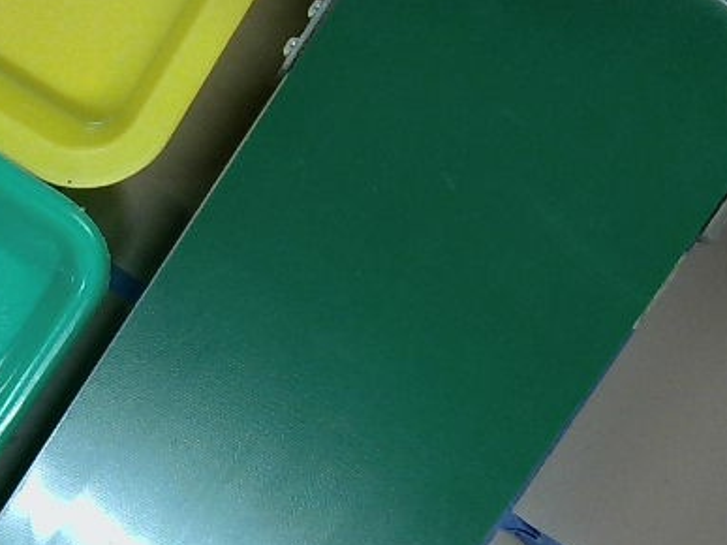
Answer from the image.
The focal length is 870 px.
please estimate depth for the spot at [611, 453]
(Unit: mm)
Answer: Maybe 394 millimetres.
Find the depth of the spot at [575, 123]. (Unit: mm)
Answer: I'd say 303 millimetres.
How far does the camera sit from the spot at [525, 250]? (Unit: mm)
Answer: Estimated at 306 millimetres.
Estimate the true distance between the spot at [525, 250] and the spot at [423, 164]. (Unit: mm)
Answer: Around 47 millimetres.
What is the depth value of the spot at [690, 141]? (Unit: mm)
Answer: About 309 millimetres from the camera.
